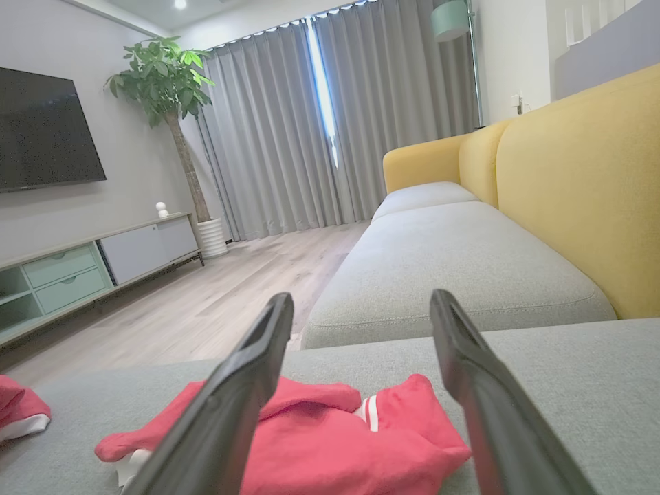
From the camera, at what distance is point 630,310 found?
49.9 centimetres

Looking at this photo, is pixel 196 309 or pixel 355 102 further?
pixel 355 102

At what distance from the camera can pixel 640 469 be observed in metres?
0.189

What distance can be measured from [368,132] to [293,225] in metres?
1.293

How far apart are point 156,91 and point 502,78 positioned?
8.809ft

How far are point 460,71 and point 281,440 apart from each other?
3673mm

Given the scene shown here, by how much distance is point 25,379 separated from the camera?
1536 millimetres

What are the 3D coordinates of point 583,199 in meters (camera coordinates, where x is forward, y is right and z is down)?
(0.634, 0.498, -0.096)

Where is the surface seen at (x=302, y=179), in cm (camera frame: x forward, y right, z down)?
(381.1, -29.8, -73.3)

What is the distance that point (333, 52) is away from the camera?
343.1 centimetres

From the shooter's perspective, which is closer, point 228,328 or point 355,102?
point 228,328

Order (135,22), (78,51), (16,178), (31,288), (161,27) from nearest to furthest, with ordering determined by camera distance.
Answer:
(31,288), (16,178), (78,51), (135,22), (161,27)

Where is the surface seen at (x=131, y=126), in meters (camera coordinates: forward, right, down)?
(3.096, -1.691, -1.033)

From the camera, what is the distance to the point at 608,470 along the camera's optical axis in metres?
0.194

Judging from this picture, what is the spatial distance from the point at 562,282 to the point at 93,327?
2413 millimetres

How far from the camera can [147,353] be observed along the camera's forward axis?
152.5cm

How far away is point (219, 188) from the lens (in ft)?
13.303

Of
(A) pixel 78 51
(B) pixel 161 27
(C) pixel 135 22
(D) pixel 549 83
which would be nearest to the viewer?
(D) pixel 549 83

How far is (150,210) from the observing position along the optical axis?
313.2cm

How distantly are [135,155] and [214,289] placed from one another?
1608mm

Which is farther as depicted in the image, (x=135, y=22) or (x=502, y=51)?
(x=135, y=22)

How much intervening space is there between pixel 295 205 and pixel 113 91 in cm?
184.7

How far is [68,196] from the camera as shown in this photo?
2465 millimetres
